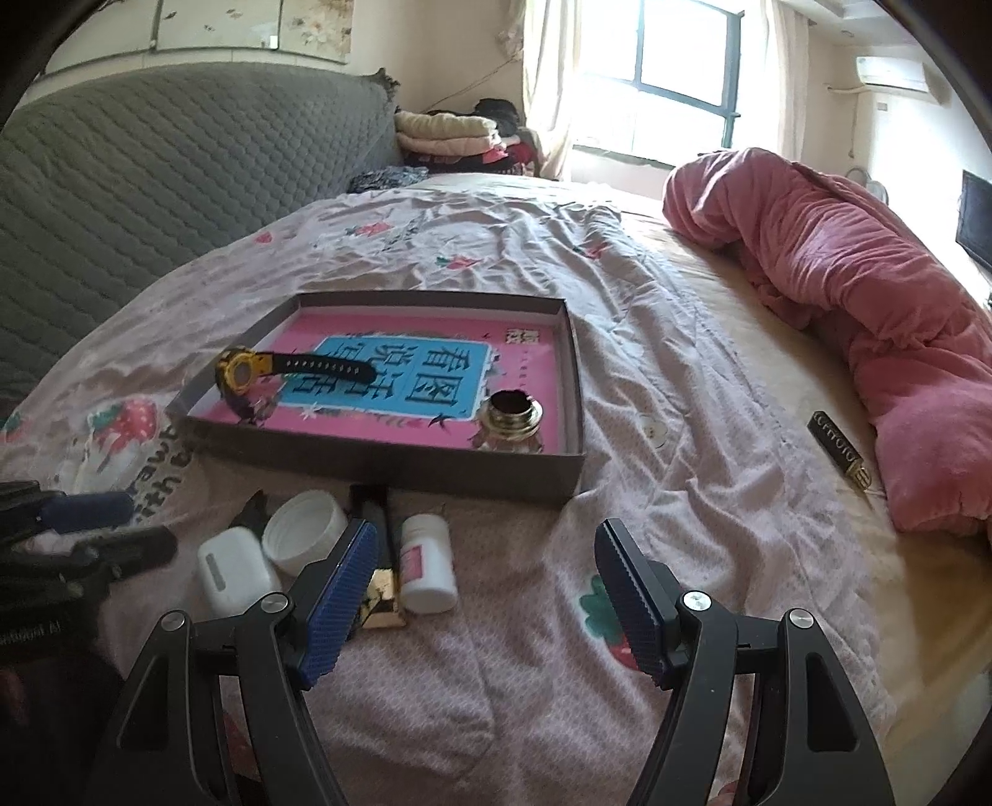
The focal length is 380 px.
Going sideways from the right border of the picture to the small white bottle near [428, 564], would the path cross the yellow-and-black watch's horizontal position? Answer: no
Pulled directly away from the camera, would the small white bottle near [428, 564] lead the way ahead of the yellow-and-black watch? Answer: no
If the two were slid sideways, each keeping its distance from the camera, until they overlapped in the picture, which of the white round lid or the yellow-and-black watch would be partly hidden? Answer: the yellow-and-black watch
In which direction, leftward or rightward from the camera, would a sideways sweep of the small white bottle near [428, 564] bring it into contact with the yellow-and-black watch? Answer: leftward
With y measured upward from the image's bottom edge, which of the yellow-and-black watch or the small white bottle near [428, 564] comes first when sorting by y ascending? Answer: the small white bottle
